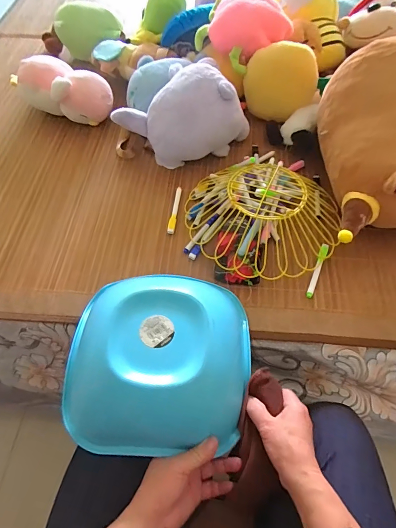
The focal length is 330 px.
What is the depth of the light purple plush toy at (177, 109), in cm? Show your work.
Edges: (150, 147), (232, 84)
Physical size parallel to the image plane: about 21.3 cm
Apparent size = sqrt((232 - 150)^2 + (147 - 84)^2) = 103 px
Depth = focal length * physical size / apparent size = 330 * 21.3 / 103 = 68.2 cm
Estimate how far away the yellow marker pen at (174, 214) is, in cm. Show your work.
Edges: (178, 186), (170, 235)
Physical size parallel to the image plane: about 9.5 cm
Apparent size = sqrt((178 - 170)^2 + (235 - 186)^2) = 50 px
Depth = focal length * physical size / apparent size = 330 * 9.5 / 50 = 62.7 cm
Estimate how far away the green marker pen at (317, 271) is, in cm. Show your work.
Edges: (326, 244), (308, 298)
Physical size parallel to the image plane: about 9.8 cm
Apparent size = sqrt((326 - 308)^2 + (298 - 244)^2) = 57 px
Depth = focal length * physical size / apparent size = 330 * 9.8 / 57 = 56.7 cm
